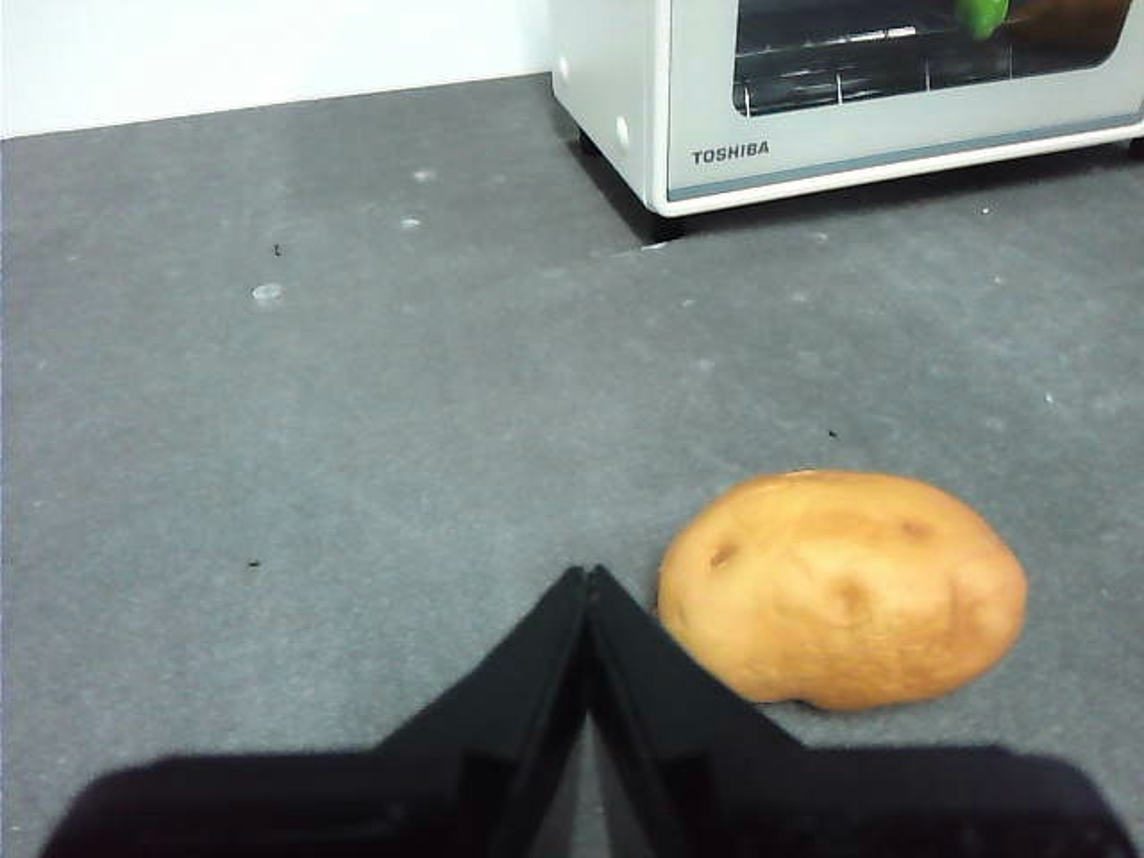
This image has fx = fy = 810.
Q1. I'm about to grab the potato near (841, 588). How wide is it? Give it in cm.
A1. The physical width of the potato near (841, 588) comes out to 6.3cm.

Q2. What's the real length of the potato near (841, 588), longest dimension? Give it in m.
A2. The longest side of the potato near (841, 588) is approximately 0.093m.

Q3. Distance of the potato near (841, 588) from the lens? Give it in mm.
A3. The potato near (841, 588) has a depth from the camera of 199mm.

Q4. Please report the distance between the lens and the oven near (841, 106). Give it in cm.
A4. The estimated depth of the oven near (841, 106) from the camera is 40.6cm.

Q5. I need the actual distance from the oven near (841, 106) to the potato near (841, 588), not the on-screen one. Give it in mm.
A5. A straight line from the oven near (841, 106) to the potato near (841, 588) would be 296mm long.

